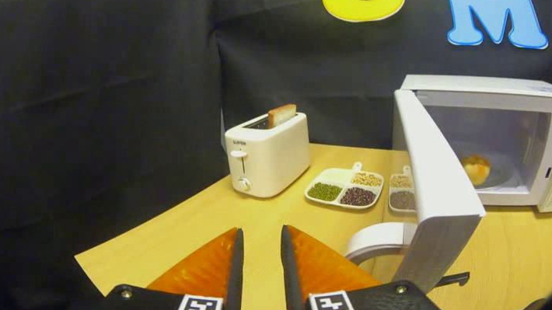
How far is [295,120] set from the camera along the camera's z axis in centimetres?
55.5

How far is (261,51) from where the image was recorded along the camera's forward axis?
82.6 cm

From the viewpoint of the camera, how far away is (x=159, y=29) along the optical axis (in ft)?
2.171

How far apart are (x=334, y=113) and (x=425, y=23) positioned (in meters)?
0.444

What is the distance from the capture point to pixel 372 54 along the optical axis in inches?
26.19

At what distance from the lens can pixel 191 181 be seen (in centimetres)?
89.1

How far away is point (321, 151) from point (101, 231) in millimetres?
753

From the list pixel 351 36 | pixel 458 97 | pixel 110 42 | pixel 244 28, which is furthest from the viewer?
pixel 244 28

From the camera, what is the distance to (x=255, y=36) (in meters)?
0.811

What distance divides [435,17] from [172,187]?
3.440 ft

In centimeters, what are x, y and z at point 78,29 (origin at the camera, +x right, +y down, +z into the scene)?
(-54.0, -38.1, 45.4)

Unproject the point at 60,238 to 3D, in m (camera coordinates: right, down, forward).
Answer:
(-0.620, 0.309, 0.506)

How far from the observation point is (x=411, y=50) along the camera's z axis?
604 millimetres

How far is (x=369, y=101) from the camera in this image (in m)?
0.726

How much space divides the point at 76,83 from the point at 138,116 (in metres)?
0.232

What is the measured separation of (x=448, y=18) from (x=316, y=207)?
694mm

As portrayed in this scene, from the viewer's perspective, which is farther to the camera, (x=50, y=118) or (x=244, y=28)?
(x=244, y=28)

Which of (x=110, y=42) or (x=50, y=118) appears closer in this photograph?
(x=50, y=118)

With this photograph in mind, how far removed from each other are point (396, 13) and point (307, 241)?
762 mm

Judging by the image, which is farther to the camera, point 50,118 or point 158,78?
point 158,78

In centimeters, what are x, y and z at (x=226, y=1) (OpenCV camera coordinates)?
(-18.2, -67.1, 79.1)

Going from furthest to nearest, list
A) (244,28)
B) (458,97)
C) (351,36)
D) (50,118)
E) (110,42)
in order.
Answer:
1. (244,28)
2. (351,36)
3. (110,42)
4. (50,118)
5. (458,97)

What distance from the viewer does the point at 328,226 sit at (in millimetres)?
431
